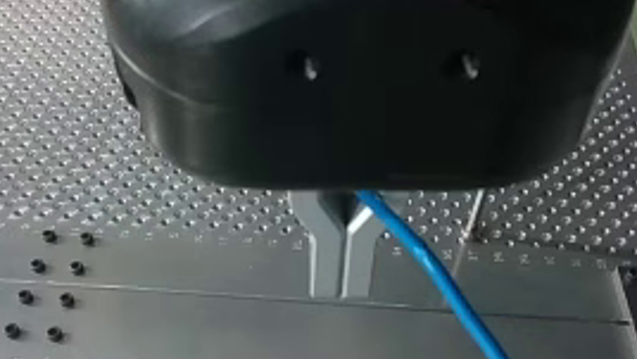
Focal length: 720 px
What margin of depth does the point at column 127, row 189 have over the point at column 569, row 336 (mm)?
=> 81
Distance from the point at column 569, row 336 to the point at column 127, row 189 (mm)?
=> 370
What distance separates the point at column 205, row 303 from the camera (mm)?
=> 529
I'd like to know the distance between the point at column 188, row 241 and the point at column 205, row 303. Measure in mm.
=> 63
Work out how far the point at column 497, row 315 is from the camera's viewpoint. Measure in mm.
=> 537
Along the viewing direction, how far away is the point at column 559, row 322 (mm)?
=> 535
